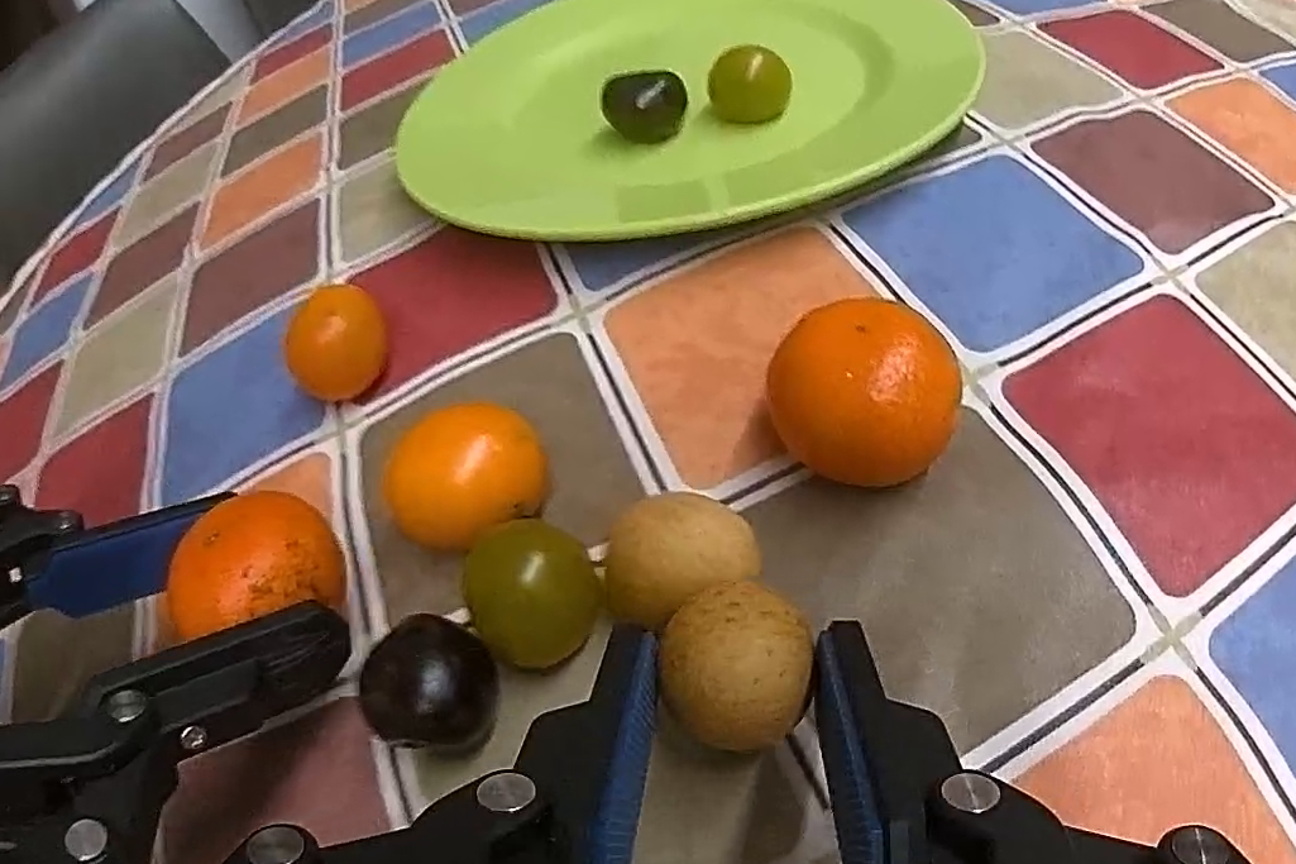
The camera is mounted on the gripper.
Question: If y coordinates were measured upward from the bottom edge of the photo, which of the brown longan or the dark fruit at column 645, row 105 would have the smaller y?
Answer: The brown longan

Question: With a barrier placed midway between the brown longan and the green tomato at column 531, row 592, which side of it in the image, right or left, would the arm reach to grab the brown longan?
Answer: Right

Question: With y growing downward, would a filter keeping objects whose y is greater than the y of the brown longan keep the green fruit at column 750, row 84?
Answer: No

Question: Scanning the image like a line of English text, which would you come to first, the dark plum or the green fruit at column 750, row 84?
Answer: The dark plum

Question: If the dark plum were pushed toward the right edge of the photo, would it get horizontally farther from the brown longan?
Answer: No

